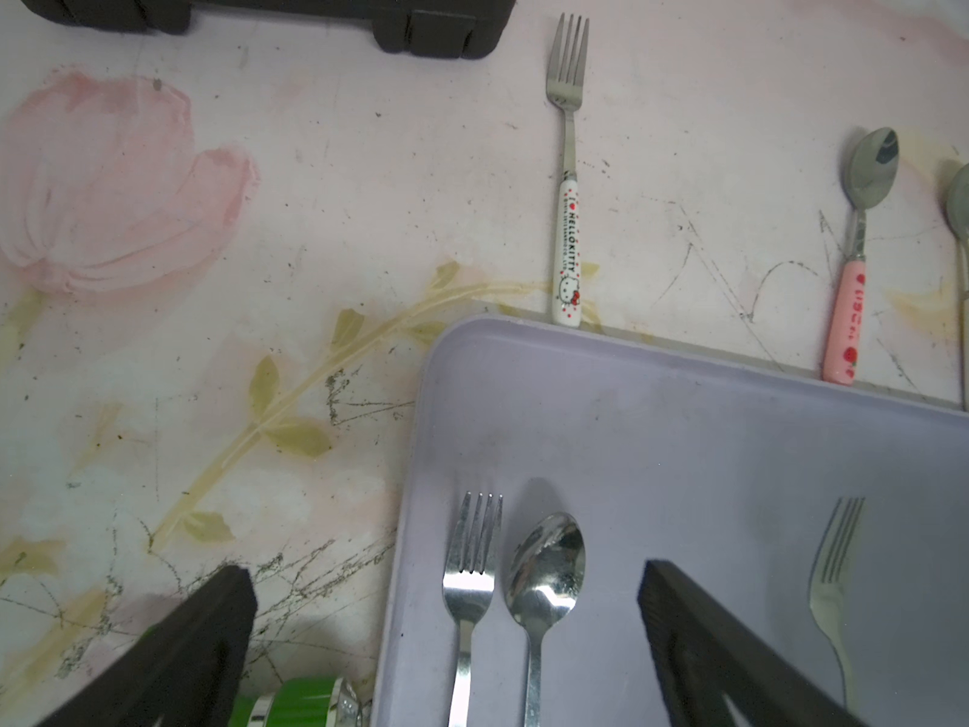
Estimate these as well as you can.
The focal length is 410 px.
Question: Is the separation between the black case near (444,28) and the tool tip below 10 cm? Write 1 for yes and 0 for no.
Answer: 0

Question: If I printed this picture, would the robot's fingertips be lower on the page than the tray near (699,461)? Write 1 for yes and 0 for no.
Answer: 1

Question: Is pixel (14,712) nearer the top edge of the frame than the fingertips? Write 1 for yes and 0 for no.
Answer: 0

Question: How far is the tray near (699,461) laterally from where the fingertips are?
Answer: right: 13.6 cm

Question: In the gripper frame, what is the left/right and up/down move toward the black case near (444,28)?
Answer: left: 0.2 cm, up: 13.4 cm

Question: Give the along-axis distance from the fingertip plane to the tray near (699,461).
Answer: about 11.1 cm

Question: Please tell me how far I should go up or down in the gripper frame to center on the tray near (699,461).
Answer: down: 5.9 cm

